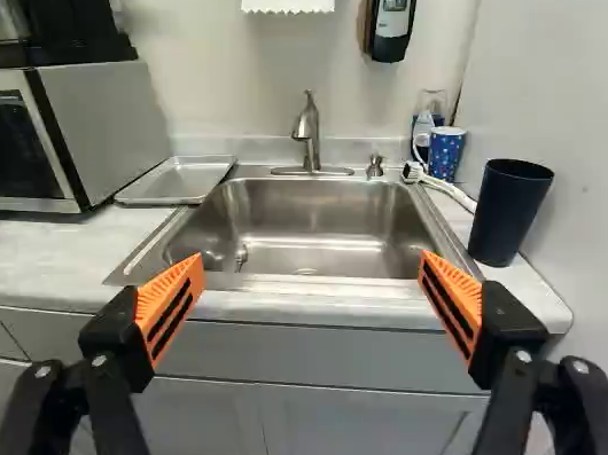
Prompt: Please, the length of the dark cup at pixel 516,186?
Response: about 182 mm

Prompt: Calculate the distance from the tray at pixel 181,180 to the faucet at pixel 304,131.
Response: about 430 mm

